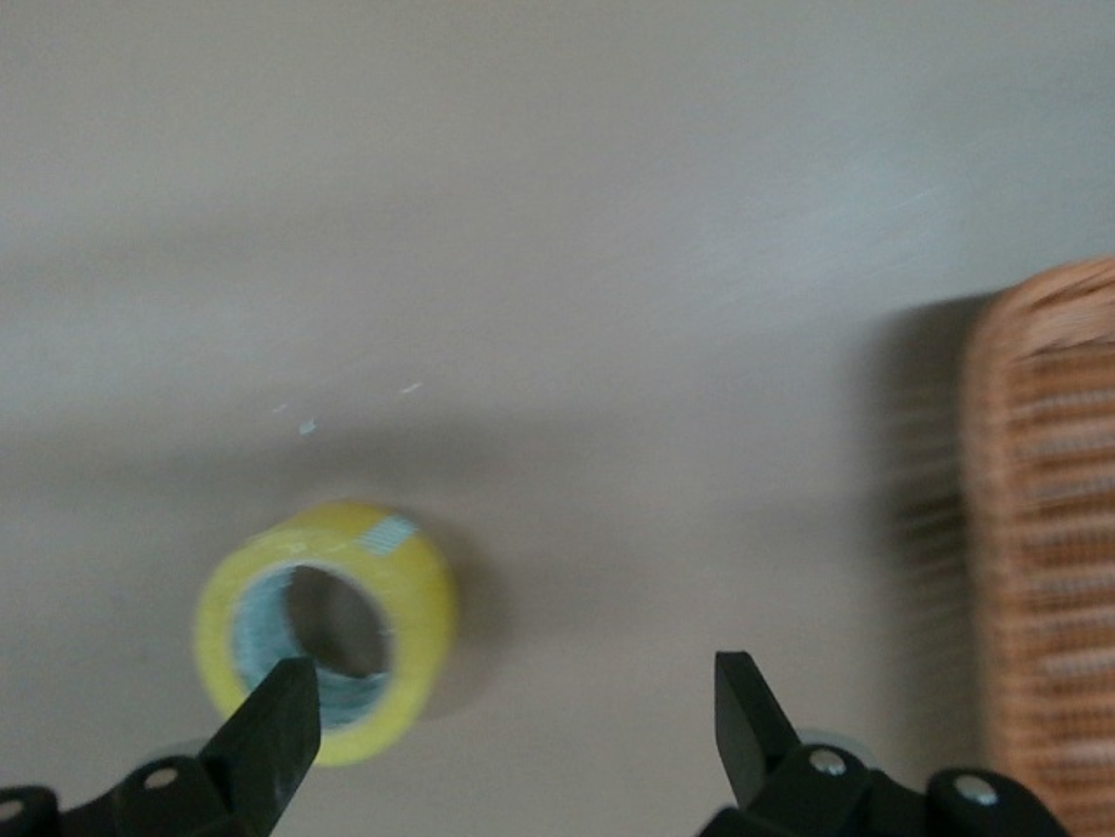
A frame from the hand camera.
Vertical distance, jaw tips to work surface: 14.6 centimetres
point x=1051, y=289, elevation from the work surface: 5.0 centimetres
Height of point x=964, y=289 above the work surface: 0.0 centimetres
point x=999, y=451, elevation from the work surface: 5.3 centimetres
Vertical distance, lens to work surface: 30.2 centimetres
